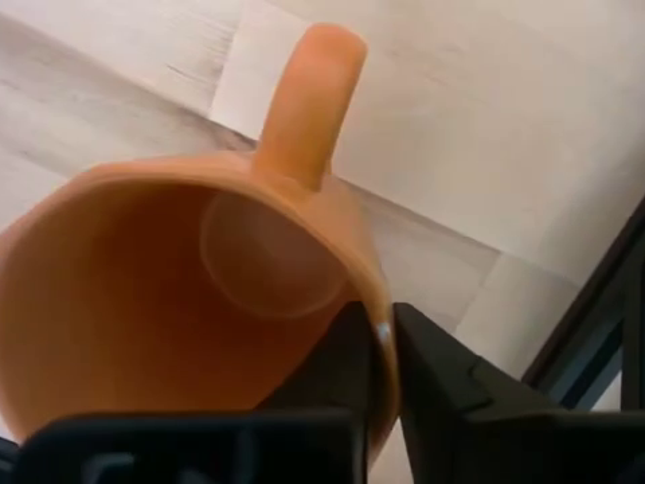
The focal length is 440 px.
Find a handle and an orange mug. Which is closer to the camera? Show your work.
Handle: at (317, 82), depth ≈ 9.6 cm
Orange mug: at (175, 276), depth ≈ 14.1 cm
Depths: 9.6 < 14.1
Closer to the camera: handle
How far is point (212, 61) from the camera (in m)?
0.159
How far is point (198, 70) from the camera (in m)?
0.160
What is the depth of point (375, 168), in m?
0.168
